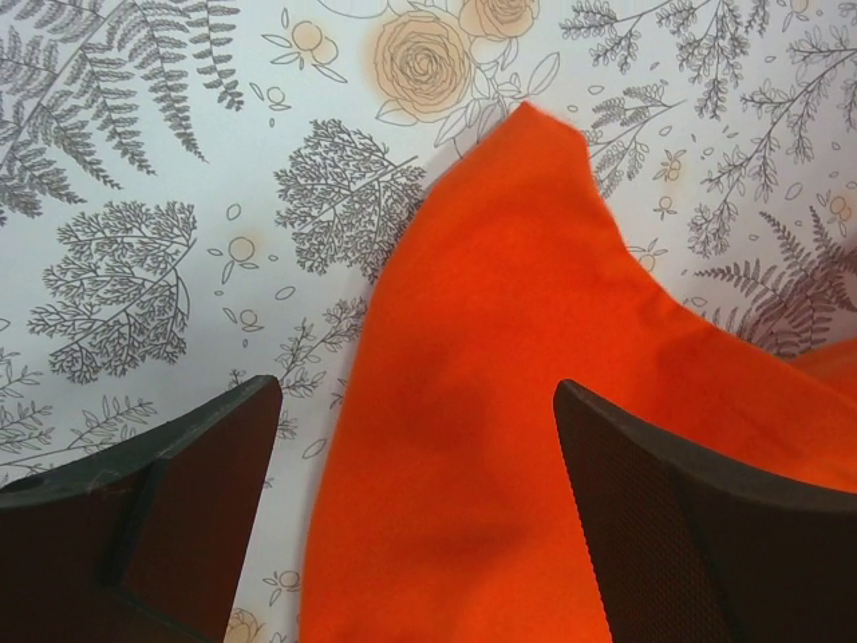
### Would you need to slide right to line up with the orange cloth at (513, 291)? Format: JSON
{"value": true}

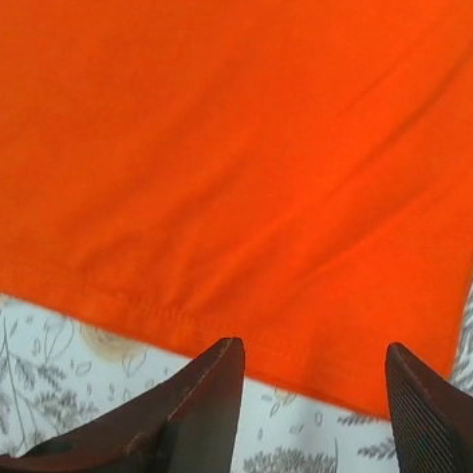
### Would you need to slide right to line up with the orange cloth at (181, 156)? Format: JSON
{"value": false}

